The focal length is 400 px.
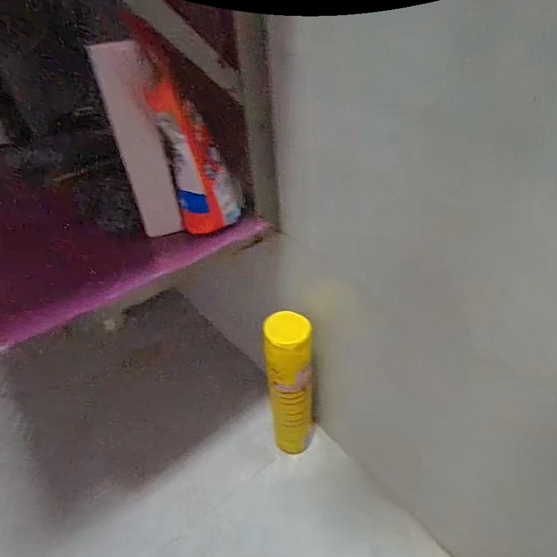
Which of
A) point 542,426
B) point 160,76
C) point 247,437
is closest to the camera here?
point 160,76

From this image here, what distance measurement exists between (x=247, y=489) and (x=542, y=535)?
409 mm

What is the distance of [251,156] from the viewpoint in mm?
449

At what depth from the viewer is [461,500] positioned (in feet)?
1.856

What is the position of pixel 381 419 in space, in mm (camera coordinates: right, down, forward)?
(163, 223, 636)

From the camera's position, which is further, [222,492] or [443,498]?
[222,492]

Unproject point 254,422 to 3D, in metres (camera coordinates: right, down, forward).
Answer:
(-0.044, 0.264, 0.737)

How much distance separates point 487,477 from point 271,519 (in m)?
0.317

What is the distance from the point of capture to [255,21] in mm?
380

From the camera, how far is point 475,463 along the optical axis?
56.6 centimetres

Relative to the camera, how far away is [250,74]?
1.323ft

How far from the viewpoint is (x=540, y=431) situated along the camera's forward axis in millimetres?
518

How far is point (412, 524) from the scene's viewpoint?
57.7cm

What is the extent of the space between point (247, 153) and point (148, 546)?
0.579 meters

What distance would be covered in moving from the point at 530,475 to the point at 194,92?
612 mm

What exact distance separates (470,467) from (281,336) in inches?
13.02

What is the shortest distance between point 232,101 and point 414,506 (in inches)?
23.54

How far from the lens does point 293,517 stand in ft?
1.987

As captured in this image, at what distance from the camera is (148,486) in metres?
0.667

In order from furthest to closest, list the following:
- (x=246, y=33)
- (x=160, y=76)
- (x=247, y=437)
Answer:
1. (x=247, y=437)
2. (x=246, y=33)
3. (x=160, y=76)

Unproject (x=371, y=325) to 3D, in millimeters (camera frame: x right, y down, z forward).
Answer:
(145, 74, 629)

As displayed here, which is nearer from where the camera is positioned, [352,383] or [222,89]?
[222,89]

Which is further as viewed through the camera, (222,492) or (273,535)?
(222,492)
